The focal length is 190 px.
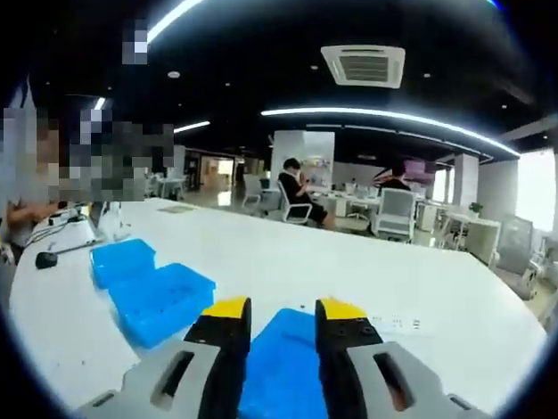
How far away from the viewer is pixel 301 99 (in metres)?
3.059

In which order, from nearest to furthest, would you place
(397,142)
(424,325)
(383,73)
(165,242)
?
1. (424,325)
2. (165,242)
3. (383,73)
4. (397,142)

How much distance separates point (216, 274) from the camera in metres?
0.406

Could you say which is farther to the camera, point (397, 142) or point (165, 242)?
point (397, 142)

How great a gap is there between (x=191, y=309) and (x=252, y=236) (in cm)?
47.2

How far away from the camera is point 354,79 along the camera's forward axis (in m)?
1.925

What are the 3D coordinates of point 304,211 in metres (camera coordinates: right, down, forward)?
(0.332, 0.029, 2.458)

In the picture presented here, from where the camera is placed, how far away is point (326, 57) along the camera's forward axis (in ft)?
5.146

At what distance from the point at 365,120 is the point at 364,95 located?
1.448m

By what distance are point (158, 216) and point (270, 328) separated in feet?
2.989

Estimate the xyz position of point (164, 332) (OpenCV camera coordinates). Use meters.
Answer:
(-0.161, 0.172, 0.185)

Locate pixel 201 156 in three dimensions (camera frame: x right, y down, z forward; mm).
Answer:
(-1997, -1375, 4475)

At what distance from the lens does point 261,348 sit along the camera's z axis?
175 millimetres

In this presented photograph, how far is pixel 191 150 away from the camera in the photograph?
4.407 meters

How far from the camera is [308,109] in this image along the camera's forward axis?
11.050 feet

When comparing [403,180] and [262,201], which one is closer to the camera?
[403,180]

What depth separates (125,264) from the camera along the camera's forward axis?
0.287 m

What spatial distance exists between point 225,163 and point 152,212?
389.7cm

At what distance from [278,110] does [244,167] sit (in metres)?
1.667

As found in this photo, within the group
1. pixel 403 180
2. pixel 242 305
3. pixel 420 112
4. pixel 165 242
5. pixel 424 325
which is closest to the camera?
pixel 242 305

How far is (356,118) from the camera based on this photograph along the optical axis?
372.8 centimetres

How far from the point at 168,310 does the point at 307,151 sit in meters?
4.136

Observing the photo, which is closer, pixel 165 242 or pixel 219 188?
pixel 165 242
